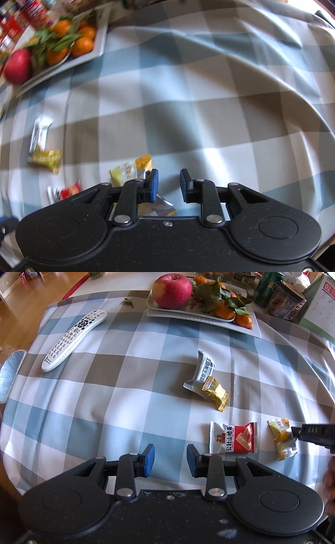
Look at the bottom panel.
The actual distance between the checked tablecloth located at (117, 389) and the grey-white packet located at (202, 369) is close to 14 cm.
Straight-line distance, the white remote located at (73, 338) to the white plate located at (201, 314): 26 cm.
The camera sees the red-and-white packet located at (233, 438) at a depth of 22 cm.
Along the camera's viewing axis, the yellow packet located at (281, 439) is 22 cm out.
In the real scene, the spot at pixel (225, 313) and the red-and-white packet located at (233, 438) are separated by 24 cm, point to point.
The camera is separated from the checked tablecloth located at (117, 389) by 25 cm.
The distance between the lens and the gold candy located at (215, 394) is 23 cm.
